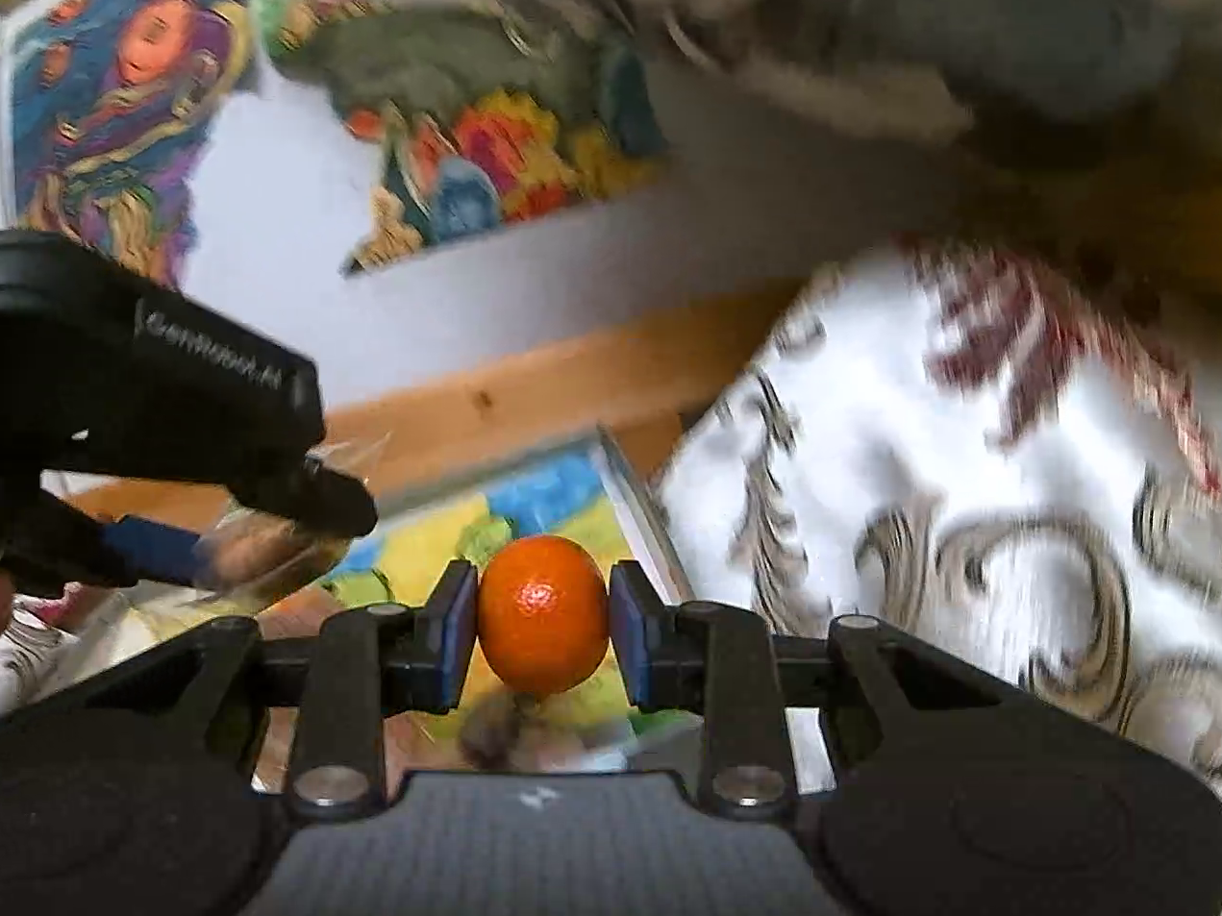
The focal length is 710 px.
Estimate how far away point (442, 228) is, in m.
0.47
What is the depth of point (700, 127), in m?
0.47
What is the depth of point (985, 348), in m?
0.20
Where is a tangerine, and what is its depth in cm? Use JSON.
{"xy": [542, 614], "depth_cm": 11.6}
